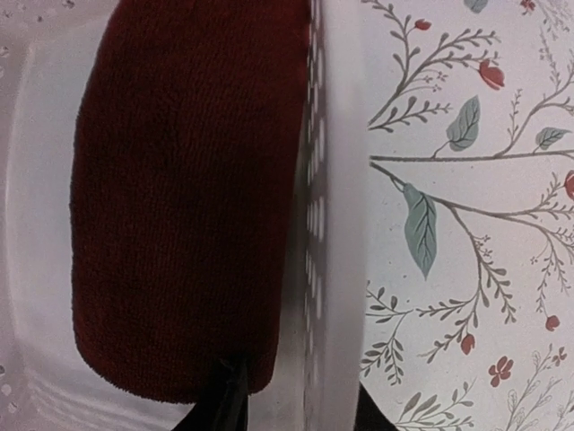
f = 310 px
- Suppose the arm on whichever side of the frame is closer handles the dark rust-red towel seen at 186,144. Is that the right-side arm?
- No.
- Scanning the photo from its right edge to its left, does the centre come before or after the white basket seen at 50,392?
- Before.
